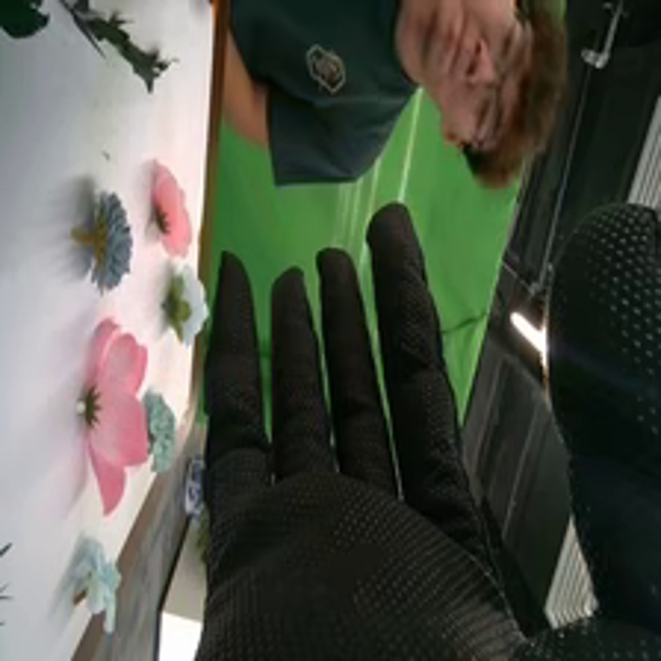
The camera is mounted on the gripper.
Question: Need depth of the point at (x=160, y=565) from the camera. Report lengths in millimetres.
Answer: Approximately 2481 mm

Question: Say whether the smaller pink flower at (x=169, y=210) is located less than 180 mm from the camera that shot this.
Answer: No

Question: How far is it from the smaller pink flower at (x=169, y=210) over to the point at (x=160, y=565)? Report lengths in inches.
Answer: Approximately 106.0 in

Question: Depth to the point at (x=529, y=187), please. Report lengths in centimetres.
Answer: Approximately 256.9 cm

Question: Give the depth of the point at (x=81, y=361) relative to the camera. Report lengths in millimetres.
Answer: Approximately 220 mm

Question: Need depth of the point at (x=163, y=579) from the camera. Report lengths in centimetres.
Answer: Approximately 256.2 cm

